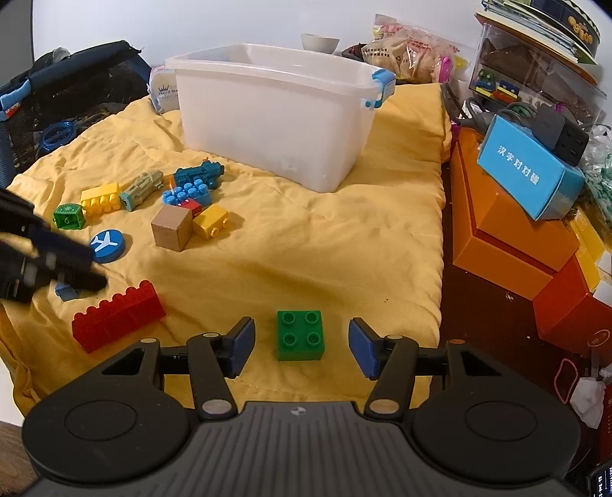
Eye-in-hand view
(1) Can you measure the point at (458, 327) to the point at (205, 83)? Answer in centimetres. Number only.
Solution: 38.4
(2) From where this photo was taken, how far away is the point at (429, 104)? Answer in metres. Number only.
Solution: 0.438
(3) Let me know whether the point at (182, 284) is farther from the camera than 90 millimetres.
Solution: yes
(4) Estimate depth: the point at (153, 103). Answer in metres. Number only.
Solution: 0.428
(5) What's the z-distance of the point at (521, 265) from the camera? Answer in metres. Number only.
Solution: 0.250
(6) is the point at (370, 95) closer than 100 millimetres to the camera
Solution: no
